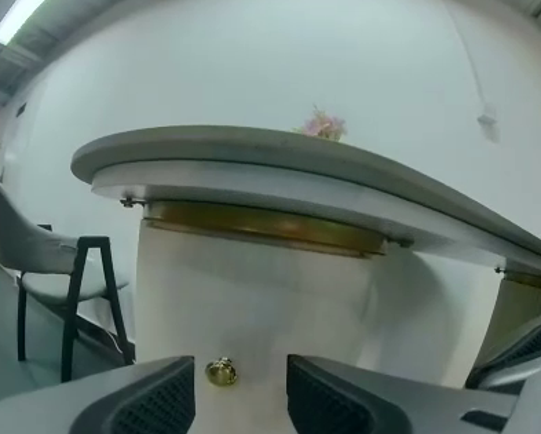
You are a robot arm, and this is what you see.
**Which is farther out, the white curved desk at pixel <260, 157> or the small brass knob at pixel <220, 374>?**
small brass knob

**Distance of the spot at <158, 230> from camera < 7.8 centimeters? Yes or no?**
No.

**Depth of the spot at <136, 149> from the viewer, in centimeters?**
11.1

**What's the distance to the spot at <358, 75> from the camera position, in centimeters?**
76.1

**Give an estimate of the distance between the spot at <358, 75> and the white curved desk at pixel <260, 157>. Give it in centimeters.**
91.8

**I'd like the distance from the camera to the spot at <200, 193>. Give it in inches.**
5.5

